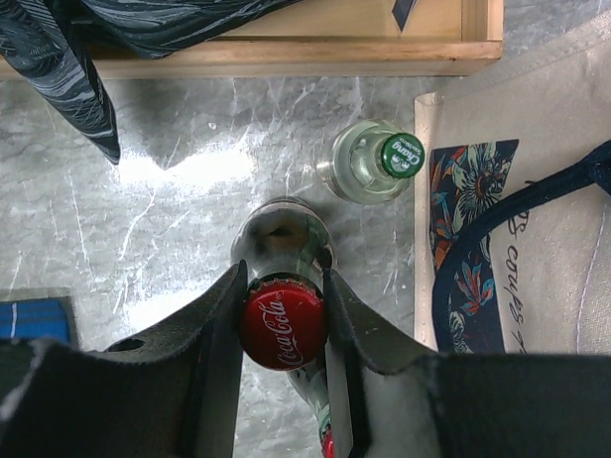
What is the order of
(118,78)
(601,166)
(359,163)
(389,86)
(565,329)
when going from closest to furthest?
(601,166)
(565,329)
(359,163)
(118,78)
(389,86)

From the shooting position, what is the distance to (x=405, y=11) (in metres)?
0.357

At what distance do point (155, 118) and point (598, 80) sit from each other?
0.344 metres

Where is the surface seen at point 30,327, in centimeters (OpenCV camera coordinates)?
(-25.5, 9.2, 35.5)

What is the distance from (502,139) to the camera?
263 millimetres

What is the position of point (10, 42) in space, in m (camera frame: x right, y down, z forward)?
(-0.112, -0.071, 0.146)

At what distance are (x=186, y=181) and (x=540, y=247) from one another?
12.00 inches

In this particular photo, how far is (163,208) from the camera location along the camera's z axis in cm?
38.3

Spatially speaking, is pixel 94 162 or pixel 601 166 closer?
pixel 601 166

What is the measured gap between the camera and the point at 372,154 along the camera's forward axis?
0.244 m

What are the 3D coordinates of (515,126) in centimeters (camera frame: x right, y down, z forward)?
(13.6, -6.6, 25.0)

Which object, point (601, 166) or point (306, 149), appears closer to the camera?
point (601, 166)

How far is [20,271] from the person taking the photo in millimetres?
375

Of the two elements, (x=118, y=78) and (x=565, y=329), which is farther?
(x=118, y=78)

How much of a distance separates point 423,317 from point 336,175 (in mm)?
209

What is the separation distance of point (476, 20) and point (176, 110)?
0.972 feet

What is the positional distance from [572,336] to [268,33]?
1.127ft

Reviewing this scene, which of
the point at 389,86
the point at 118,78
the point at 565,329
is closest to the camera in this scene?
the point at 565,329

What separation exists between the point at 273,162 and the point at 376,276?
0.161m

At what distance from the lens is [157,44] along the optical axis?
203mm

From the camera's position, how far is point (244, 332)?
84 millimetres

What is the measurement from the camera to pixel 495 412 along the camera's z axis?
0.030 meters

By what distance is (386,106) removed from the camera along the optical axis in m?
0.395
